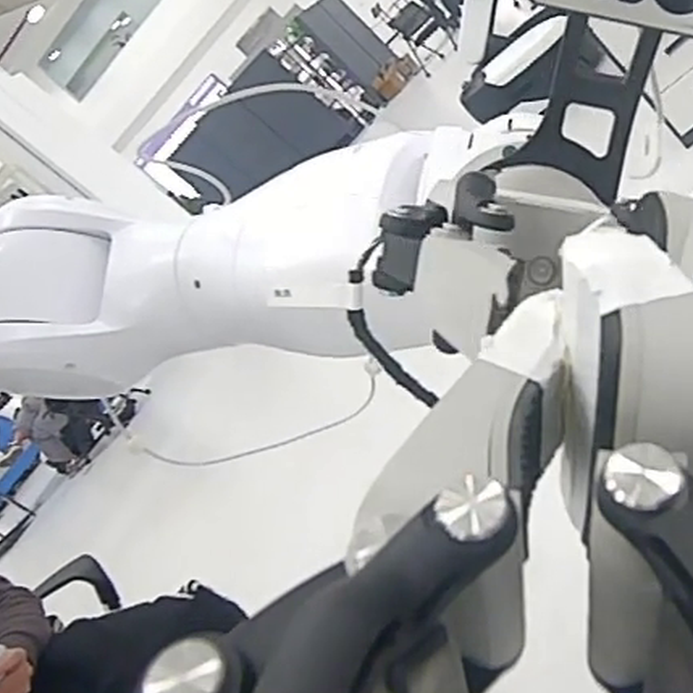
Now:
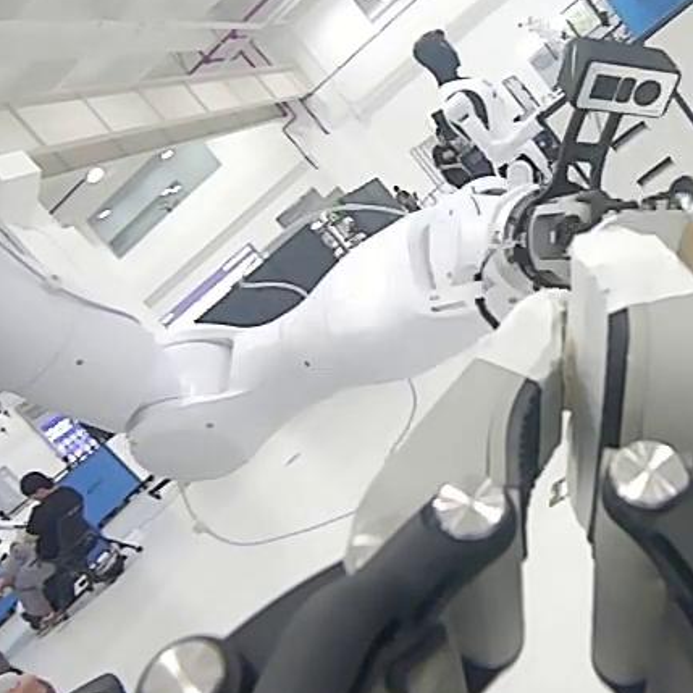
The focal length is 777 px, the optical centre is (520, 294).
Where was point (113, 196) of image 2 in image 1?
[60, 35]
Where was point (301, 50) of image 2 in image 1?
out of view
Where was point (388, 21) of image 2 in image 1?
out of view
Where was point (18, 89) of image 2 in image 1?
out of view
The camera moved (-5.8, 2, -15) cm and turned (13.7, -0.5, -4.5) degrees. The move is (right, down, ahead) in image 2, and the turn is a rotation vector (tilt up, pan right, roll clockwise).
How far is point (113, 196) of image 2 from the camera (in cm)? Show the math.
Match in image 1: (60, 35)
Lens distortion: too large to triangulate
Depth ≈ 615.9 cm
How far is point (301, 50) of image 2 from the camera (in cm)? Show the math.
Match in image 1: out of view, so can't triangulate
Depth ≈ 639.3 cm
